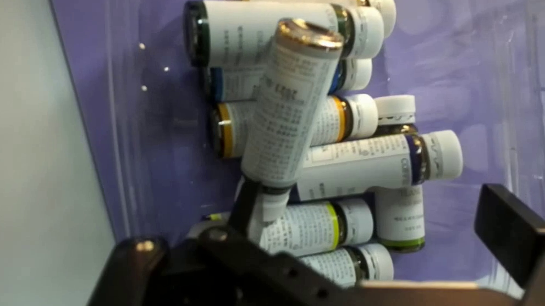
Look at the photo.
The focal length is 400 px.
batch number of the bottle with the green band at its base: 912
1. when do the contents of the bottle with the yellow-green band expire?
Can't tell from the photo.
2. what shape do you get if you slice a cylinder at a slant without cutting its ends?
You get an ellipse.
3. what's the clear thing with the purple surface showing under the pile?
It looks like a clear plastic bin or tray holding the pile.
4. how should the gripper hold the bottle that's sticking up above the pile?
Grip it gently around the sides and lift slowly so it doesn't slip or knock the others.
5. Along the viewing direction, how far away is the spot at 485,111? (in centimetres) Reply in plain English.
From the lens, the spot at 485,111 is about 23.4 centimetres away.
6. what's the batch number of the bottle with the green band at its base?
912
7. Does the camera see the tilted bottle @ 288,110 from a shorter distance than the spot at 438,16? Yes or no?
Yes.
